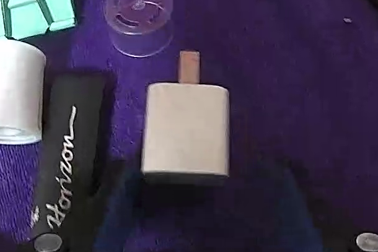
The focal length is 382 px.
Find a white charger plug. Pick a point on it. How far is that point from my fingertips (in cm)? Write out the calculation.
Where the fingertips would meet: pixel (207, 172), depth: about 13.1 cm
White charger plug: pixel (187, 133), depth: about 11.3 cm
Forward = object depth - fingertip depth = 11.3 - 13.1 = -1.8 cm
Right of the fingertips: about -0.6 cm
Down from the fingertips: about -1.7 cm
Distance = sqrt(forward^2 + right^2 + down^2) = sqrt((-1.8)^2 + (-0.6)^2 + (-1.7)^2) = 2.5 cm
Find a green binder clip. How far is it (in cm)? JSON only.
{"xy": [29, 8], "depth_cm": 14.3}
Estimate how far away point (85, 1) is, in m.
0.159
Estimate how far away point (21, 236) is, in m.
0.119
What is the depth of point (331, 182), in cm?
13.6
